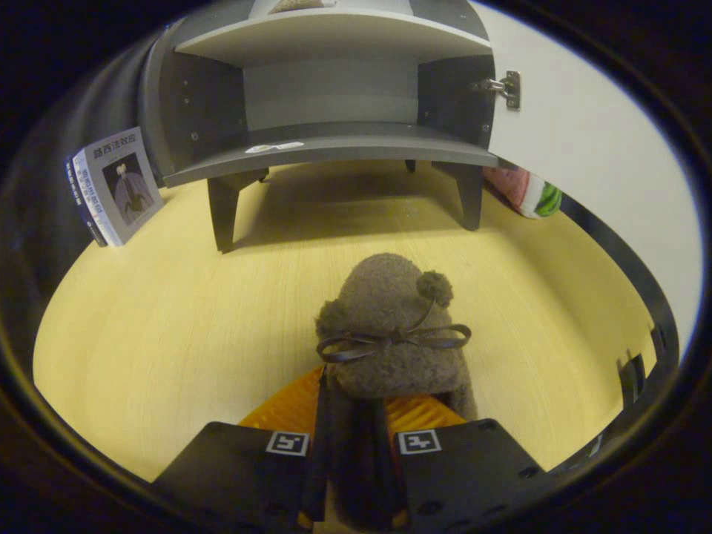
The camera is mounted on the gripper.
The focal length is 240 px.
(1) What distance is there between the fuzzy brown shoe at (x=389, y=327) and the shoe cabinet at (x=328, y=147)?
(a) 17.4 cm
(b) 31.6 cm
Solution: a
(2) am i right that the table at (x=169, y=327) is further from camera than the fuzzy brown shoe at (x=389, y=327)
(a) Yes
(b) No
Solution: a
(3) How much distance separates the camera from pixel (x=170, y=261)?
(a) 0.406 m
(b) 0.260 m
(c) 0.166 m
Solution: b
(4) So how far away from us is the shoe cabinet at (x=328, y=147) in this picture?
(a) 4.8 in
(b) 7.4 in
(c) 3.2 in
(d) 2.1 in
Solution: b
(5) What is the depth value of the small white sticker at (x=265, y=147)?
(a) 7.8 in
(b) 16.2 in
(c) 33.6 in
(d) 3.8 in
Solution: a
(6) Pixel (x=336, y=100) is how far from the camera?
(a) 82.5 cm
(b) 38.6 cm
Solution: b
